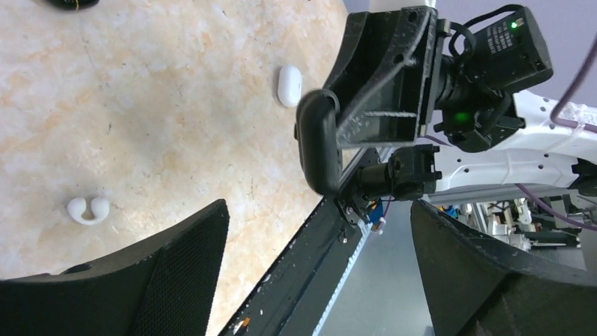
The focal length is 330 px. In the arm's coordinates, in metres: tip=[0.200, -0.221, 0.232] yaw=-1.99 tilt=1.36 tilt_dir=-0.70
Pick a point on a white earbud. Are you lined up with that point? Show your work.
White earbud: at (99, 205)
Going straight down, the gripper lands at: (120, 242)
Error right in the image ≈ -0.027 m
Error up in the image ≈ 0.026 m
Image right, in the arm's axes = (cos(yaw), sin(yaw)) = (cos(-1.99), sin(-1.99)) = (-0.407, -0.913)
Image up, in the arm's axes = (-sin(yaw), cos(yaw)) = (0.913, -0.407)
Move = error right × image right + error up × image up = -0.027 × (-0.407, -0.913) + 0.026 × (0.913, -0.407) = (0.035, 0.014) m
Goal = tip + move = (0.200, -0.221) + (0.035, 0.014) = (0.235, -0.207) m
Distance to move = √(0.035² + 0.014²) = 0.038 m
Lined up (within 0.02 m)? 0.038 ≥ 0.02, so no
